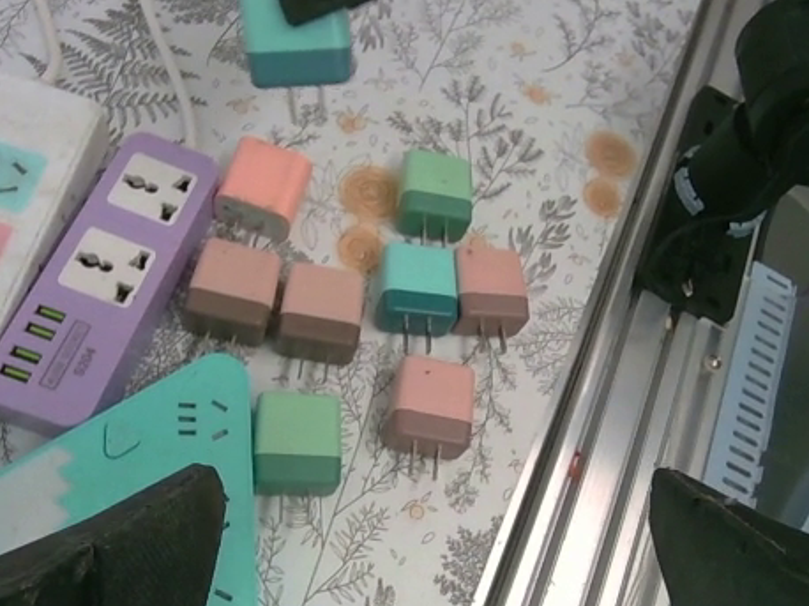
If you stood in front of the camera facing into its lens, which hand would be on the side of the plug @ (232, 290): right or left?
=> right
If every pixel's x were replaced by width minus x, which side would the plug land on, right or left?
=> right
